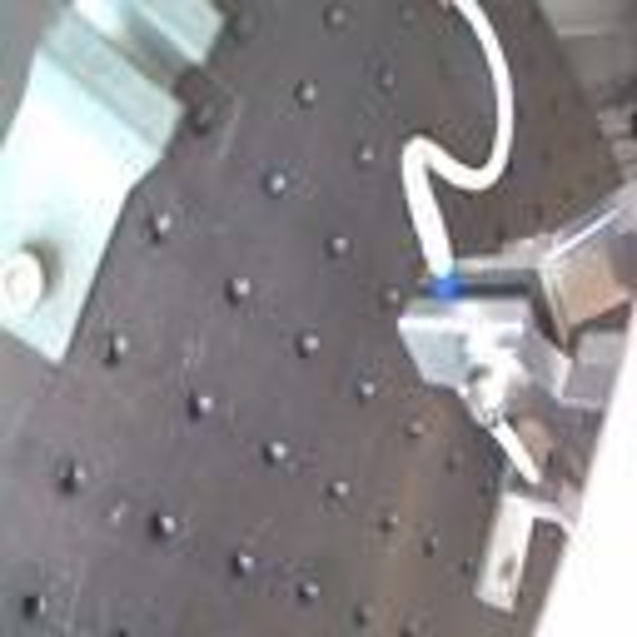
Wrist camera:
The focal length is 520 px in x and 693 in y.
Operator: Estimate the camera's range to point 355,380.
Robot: 6.2 inches
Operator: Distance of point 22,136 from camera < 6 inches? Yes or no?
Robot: yes
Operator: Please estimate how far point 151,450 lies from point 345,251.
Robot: 2.8 inches
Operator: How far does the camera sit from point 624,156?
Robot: 33.8 inches
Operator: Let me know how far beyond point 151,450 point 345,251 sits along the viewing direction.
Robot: 1.4 inches
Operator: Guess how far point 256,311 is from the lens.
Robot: 5.4 inches
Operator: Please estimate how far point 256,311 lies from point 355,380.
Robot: 1.5 inches
